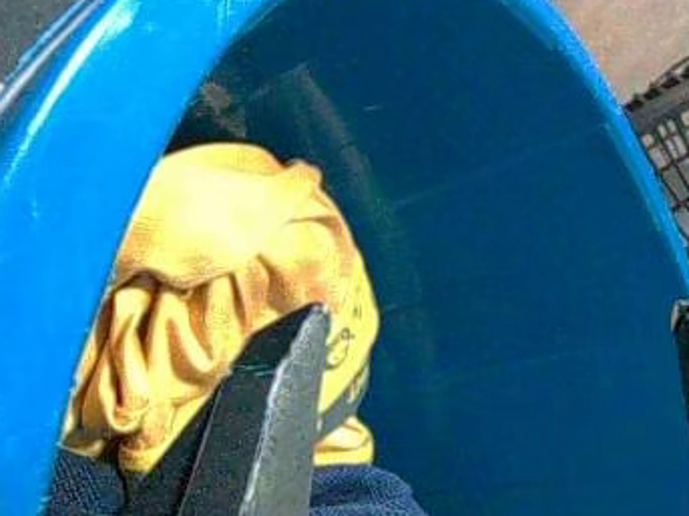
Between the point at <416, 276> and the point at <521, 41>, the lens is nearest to the point at <521, 41>.
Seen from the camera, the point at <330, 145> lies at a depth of 266 mm.
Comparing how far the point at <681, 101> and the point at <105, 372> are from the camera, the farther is the point at <681, 101>.
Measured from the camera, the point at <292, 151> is 264 mm away.
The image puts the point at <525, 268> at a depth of 283 mm.
